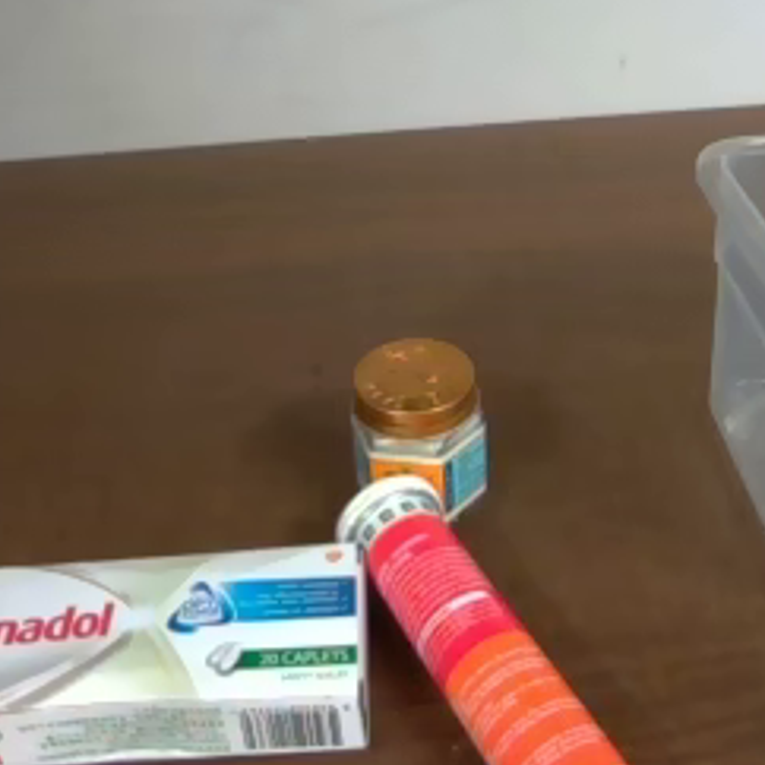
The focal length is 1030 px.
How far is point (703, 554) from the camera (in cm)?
32.2
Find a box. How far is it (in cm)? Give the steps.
Position in the image: (165, 659)
Edge pixels: (130, 561), (143, 756)
Apparent size = √((143 − 130)² + (756 − 561)²) = 195 px
Actual size ≈ 5.2 cm
Distance = focal length × actual size ÷ apparent size = 1030 × 5.2 ÷ 195 = 27.5 cm
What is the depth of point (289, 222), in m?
0.532
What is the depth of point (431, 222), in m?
0.523
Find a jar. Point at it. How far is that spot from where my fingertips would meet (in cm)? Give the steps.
Where the fingertips would meet: pixel (396, 667), depth ≈ 9.5 cm
Jar: pixel (418, 422), depth ≈ 31.6 cm
Ahead = object depth − fingertip depth = 31.6 − 9.5 = 22.1 cm
Right of the fingertips ≈ 0.5 cm
Down from the fingertips ≈ 0.2 cm
Distance = √(ahead² + right² + down²) = √(22.1² + 0.5² + 0.2²) = 22.1 cm
